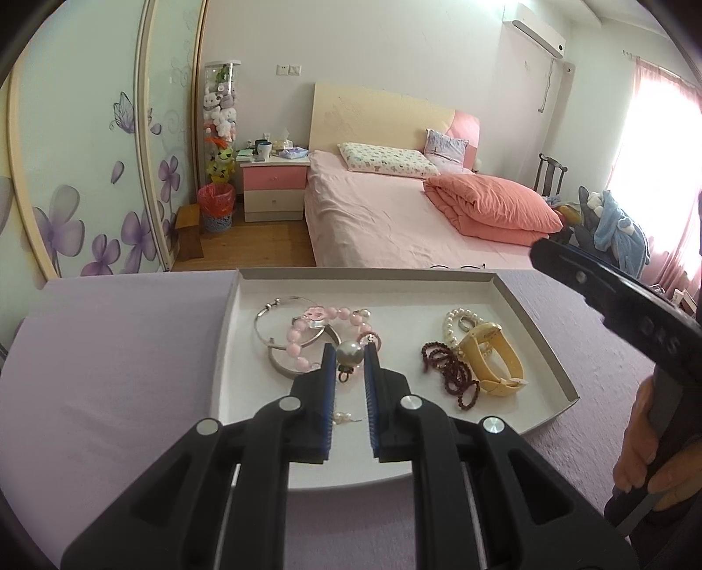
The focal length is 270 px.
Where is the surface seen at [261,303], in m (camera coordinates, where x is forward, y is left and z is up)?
(0.267, 0.091, -0.018)

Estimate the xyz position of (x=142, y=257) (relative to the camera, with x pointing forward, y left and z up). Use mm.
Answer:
(1029, 1016, 138)

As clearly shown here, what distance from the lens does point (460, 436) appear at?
67 millimetres

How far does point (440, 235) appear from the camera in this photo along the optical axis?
1148 mm

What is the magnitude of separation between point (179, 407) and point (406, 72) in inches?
92.87

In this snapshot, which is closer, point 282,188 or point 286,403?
point 286,403

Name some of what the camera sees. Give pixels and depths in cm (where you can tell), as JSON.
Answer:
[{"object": "small pearl earring", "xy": [344, 419], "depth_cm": 19.3}, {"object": "cream watch", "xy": [496, 355], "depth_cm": 26.2}, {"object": "pink bead bracelet", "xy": [295, 336]}, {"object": "white tray", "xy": [544, 351], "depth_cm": 24.2}, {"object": "white pearl bracelet", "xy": [449, 327]}, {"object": "dark red bead string", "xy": [452, 373]}]

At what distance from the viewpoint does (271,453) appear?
5.8 cm

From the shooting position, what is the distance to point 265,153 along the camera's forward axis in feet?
5.24

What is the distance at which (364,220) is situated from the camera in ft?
3.68

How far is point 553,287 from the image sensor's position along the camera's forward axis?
0.40 meters

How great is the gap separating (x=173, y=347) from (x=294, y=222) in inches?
69.96

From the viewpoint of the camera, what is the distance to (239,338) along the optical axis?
23.1cm

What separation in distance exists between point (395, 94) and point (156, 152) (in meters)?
1.71

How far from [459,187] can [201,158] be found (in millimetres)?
1787

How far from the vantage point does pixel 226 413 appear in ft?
0.57

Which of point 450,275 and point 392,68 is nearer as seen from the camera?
point 450,275

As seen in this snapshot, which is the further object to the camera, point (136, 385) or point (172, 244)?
point (172, 244)
